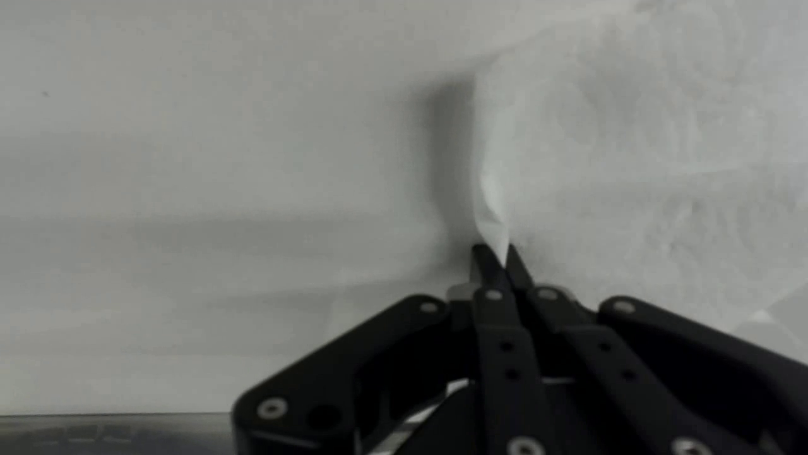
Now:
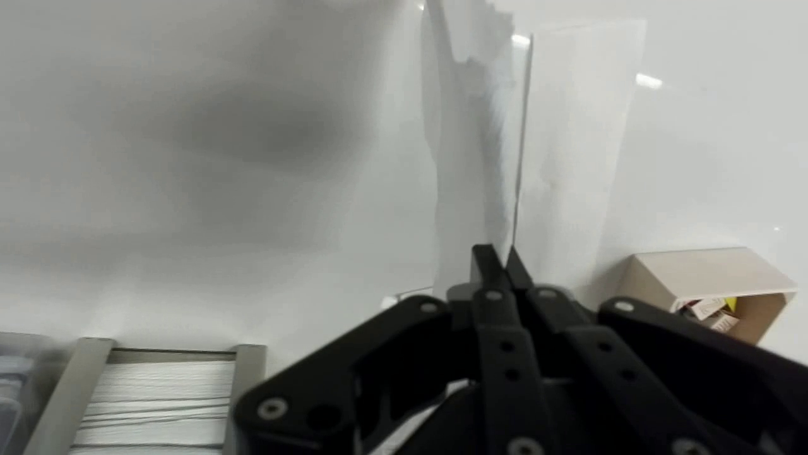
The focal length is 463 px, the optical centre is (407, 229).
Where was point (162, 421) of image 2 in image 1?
out of view
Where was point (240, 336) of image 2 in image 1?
hidden
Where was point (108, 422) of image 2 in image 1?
out of view
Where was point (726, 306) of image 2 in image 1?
out of view
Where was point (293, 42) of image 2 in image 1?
out of view
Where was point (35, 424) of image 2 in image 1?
out of view
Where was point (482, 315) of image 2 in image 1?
on the gripper
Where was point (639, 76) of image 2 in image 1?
out of view
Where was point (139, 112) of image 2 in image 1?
out of view
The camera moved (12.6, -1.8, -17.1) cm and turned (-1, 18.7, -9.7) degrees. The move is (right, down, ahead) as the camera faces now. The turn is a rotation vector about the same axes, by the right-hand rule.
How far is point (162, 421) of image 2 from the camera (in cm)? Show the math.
Match in image 1: out of view, so can't triangulate
Depth ≈ 36.1 cm
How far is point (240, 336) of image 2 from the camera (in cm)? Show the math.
Match in image 1: hidden, so can't triangulate
Depth ≈ 39.3 cm
